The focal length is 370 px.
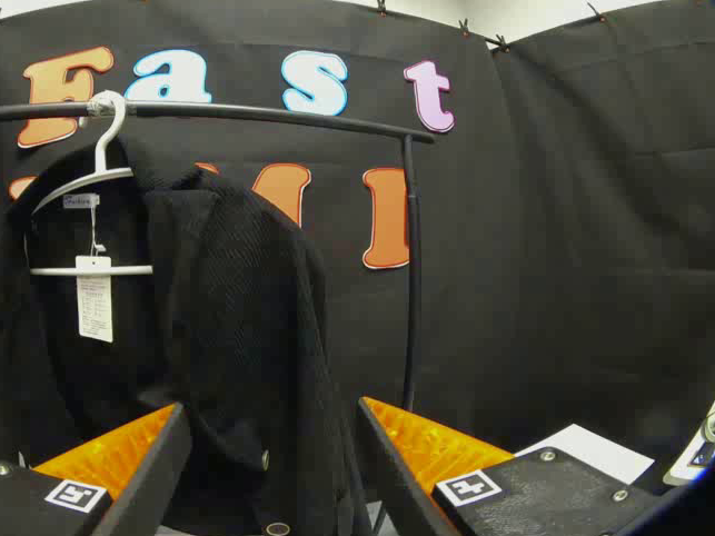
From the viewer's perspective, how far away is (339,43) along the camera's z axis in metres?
0.95

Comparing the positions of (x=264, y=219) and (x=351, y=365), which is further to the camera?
(x=351, y=365)

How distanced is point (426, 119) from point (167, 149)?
823 mm

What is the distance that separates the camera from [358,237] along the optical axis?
1.00 meters

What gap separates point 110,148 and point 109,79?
0.78m

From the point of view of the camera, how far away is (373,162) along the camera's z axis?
1.01m

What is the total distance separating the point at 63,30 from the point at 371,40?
1.05 metres

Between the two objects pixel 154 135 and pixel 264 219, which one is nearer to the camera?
pixel 264 219

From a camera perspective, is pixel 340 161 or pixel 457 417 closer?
pixel 340 161

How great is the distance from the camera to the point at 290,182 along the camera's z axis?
2.958 ft

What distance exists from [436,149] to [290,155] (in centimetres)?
50.3

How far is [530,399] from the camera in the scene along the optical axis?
139.0cm

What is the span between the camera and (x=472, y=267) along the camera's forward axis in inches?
46.78

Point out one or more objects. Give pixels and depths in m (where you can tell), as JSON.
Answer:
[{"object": "paper tag", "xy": [93, 298], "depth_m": 0.271}, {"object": "white sheet", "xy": [584, 448]}, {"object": "white hanger", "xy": [108, 174]}, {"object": "dark rail", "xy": [132, 109], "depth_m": 0.254}]

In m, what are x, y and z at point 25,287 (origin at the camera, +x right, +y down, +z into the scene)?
(-0.328, 0.033, 0.238)

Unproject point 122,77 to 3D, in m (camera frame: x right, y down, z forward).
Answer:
(-0.618, -0.609, 0.683)

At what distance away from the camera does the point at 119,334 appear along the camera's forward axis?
10.89 inches

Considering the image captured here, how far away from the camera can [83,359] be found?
0.28m
